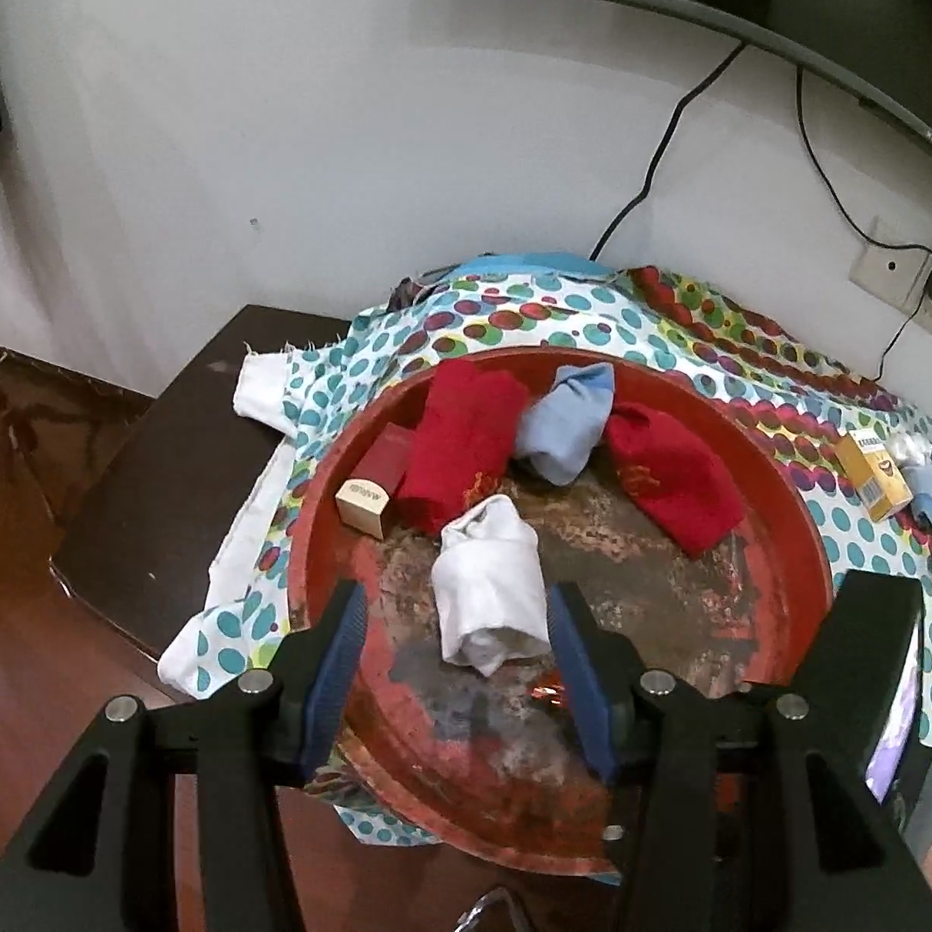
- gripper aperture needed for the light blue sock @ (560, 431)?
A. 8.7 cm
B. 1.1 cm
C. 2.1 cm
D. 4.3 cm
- D.
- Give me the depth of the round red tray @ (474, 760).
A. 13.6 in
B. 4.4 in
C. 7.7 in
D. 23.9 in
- C.
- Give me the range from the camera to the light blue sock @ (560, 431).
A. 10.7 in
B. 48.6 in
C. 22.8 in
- A.
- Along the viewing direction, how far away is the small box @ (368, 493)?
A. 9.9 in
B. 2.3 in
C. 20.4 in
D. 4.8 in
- A.
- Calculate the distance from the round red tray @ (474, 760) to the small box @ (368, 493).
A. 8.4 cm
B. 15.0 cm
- B.
